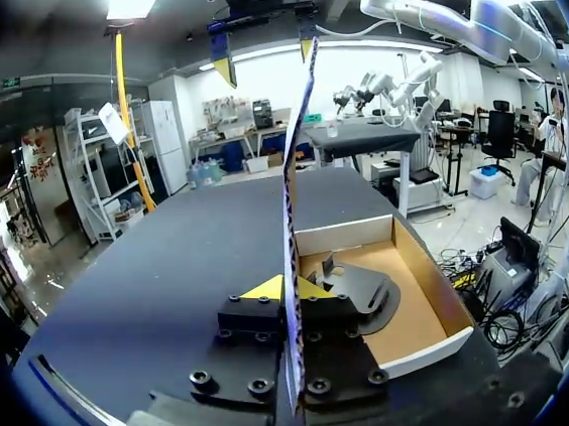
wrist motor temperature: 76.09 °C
### distance the spot at (153, 149) and the tray at pixel (424, 306)
Answer in cm.
425.0

### Can you tell me whether the spot at (258, 336) or the spot at (146, 194) is closer to the camera?
spot at (258, 336)

### what is distance of the spot at (153, 149) to the camera
Answer in cm.
330.6

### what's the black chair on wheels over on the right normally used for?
it's for sitting on, usually at a desk.

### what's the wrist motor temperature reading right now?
76.09 °C

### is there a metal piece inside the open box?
yes, there is

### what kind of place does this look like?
a robotics lab or workshop

### If I'm looking through this camera, how far away is the tray at pixel (424, 306), in cm?
16.5

